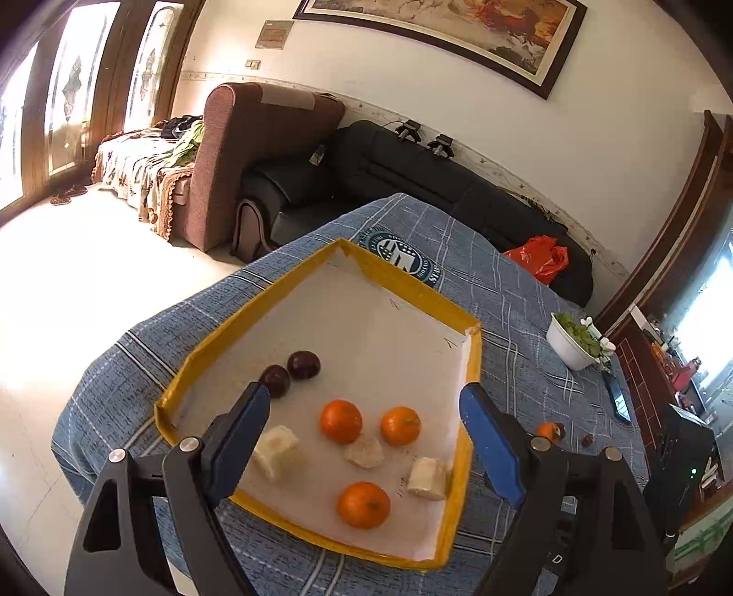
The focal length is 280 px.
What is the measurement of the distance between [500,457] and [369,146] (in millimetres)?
1674

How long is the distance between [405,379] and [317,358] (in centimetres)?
10.3

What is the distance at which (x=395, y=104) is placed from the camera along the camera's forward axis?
1.453 metres

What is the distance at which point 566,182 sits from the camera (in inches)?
51.63

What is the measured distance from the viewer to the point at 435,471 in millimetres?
195

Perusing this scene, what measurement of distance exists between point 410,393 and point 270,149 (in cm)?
138.5

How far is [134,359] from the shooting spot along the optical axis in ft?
0.570

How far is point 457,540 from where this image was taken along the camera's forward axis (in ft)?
0.575

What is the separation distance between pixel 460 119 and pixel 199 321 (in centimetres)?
179.8

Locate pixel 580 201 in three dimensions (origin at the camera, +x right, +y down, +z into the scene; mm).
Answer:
(1385, -694, 1324)

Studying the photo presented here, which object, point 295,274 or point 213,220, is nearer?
point 295,274

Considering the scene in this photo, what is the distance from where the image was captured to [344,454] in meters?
0.206

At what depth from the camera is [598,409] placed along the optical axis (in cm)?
39.2

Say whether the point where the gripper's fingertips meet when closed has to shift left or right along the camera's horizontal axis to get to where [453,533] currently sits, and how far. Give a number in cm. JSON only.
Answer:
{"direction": "right", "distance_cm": 6.4}

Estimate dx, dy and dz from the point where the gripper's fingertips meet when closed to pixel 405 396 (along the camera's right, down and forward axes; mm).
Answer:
(41, 54, 146)

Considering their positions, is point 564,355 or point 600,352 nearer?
point 564,355

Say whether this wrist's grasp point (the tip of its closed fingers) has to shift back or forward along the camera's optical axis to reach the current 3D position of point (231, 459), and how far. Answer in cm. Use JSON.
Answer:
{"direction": "back", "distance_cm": 5.6}

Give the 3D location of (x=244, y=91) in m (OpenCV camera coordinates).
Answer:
(-0.499, -0.898, 0.828)

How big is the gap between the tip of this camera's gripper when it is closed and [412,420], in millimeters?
118

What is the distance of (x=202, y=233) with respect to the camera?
4.088ft

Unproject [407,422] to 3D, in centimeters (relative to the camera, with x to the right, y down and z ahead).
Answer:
(3.6, 9.5, 22.1)

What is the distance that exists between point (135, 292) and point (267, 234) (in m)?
0.728

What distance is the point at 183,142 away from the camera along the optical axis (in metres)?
1.297

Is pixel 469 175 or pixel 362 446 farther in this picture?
pixel 469 175

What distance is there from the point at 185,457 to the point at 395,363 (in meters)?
0.257

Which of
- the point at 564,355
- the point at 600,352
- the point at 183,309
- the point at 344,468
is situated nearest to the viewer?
the point at 344,468

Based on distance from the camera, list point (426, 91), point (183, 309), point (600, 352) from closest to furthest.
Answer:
1. point (183, 309)
2. point (600, 352)
3. point (426, 91)
